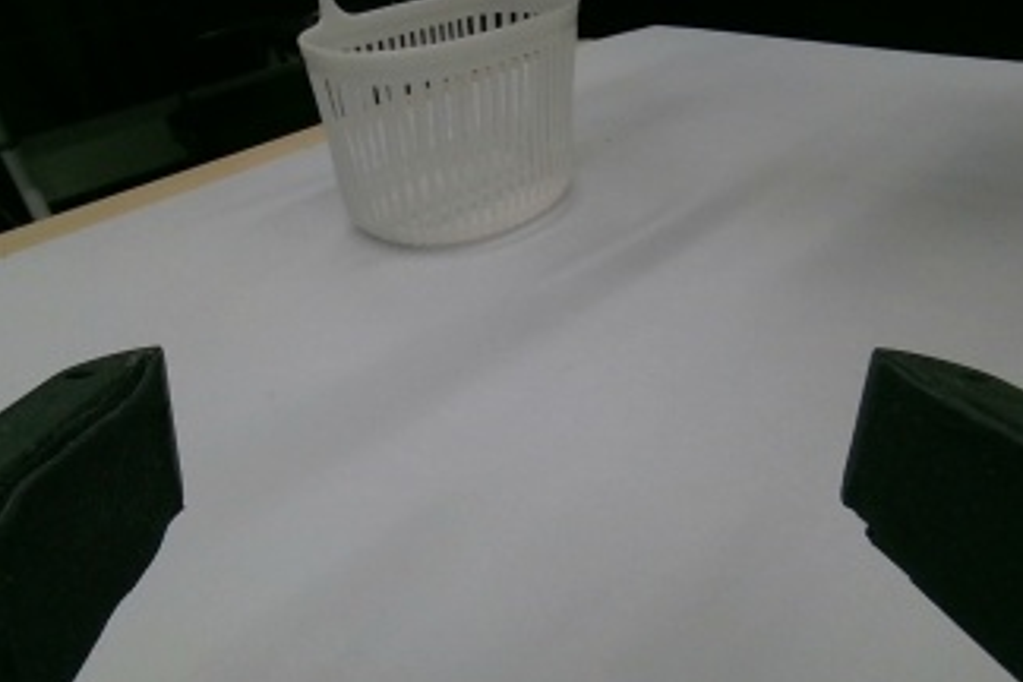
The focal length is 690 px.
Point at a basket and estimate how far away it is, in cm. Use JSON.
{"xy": [443, 71], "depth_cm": 28.8}
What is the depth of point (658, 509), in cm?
20.1
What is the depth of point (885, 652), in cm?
16.1
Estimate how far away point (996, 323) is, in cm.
25.5
